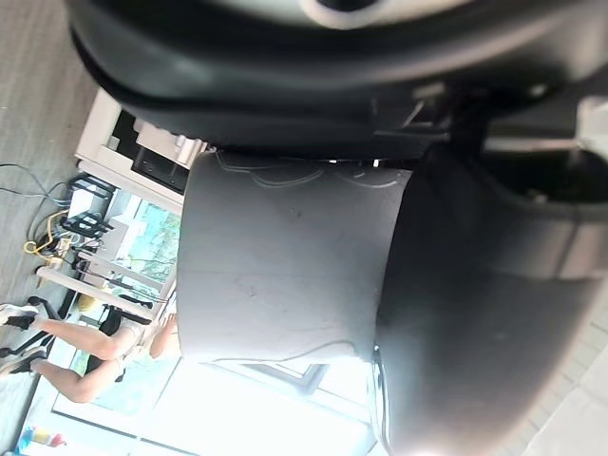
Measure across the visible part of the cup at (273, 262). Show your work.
Actual span ≈ 5.0 cm
Opposite edges: (179, 254), (383, 272)
Span in the image = √((383 − 179)² + (272 − 254)²) = 205 px
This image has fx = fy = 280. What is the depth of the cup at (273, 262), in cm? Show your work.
Depth = focal length × actual span ÷ span in the image = 280 × 5.0 ÷ 205 = 6.8 cm
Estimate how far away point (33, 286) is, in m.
1.71
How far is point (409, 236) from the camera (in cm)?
5.8
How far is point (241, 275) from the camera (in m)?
0.07
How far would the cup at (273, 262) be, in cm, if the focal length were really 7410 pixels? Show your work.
Depth = focal length × actual span ÷ span in the image = 7410 × 5.0 ÷ 205 = 180.7 cm
